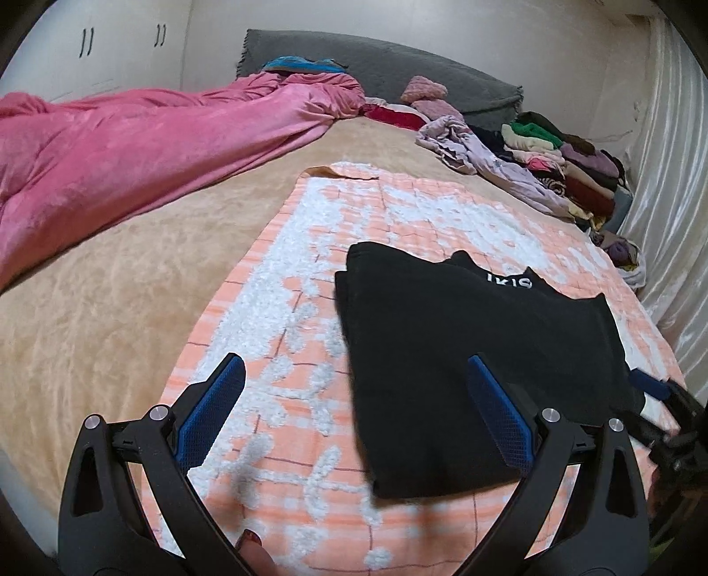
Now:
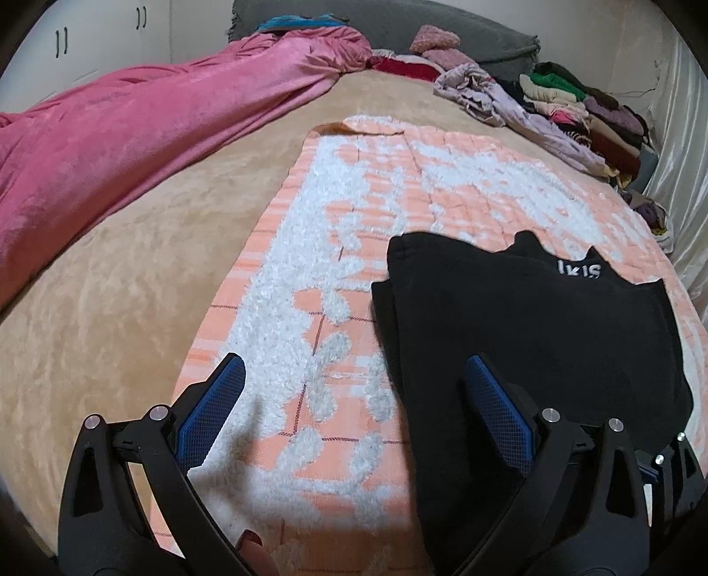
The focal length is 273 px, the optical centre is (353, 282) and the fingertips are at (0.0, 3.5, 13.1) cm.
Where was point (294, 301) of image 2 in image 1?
[283, 283]
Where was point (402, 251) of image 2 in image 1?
[356, 252]
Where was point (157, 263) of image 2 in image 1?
[182, 253]
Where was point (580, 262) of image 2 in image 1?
[510, 276]
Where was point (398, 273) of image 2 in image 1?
[352, 265]
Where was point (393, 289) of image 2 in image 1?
[347, 275]
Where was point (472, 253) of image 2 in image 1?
[410, 259]
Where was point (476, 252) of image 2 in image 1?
[414, 259]
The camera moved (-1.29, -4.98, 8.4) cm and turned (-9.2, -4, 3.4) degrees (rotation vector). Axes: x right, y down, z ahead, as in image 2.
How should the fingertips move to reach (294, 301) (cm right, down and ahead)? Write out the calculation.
Match in image 1: (283, 283)
Lens distortion: small
With the camera's turn undone = (283, 283) rotated by (9.2, 4, -3.4) degrees = (301, 243)
Shift in y = 243 - 301 = -58 px
Pixels from centre = 243 - 282 = -39 px
Depth = (focal length * move down - pixels from centre * move ahead) / shift = (273 * (-4.98) - (-39) * 8.4) / (-58) = (-1359.54 - (-327.6)) / (-58) = -1031.94 / (-58) = 17.8 cm
Right of the camera = (x - centre x) * depth / focal length = (294 - 353) * 17.8 / 273 = -3.8 cm
Down from the camera = (y - centre y) * depth / focal length = (301 - 282) * 17.8 / 273 = 1.2 cm
Offset = (right, down, depth) - fingertips = (-3.8, 1.2, 17.8) - (0.0, 3.5, 13.1) = (-3.8, -2.3, 4.7) cm
Between the fingers? no
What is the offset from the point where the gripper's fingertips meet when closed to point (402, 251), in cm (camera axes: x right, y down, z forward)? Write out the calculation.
Match in image 1: (356, 252)
Lens distortion: small
With the camera's turn undone = (356, 252) rotated by (9.2, 4, -3.4) degrees = (372, 206)
Shift in y = 206 - 251 = -45 px
Pixels from centre = 206 - 282 = -76 px
Depth = (focal length * move down - pixels from centre * move ahead) / shift = (273 * (-4.98) - (-76) * 8.4) / (-45) = (-1359.54 - (-638.4)) / (-45) = -721.14 / (-45) = 16.0 cm
Right of the camera = (x - centre x) * depth / focal length = (402 - 353) * 16.0 / 273 = 2.9 cm
Down from the camera = (y - centre y) * depth / focal length = (251 - 282) * 16.0 / 273 = -1.8 cm
Offset = (right, down, depth) - fingertips = (2.9, -1.8, 16.0) - (0.0, 3.5, 13.1) = (2.9, -5.3, 2.9) cm
Between the fingers? no
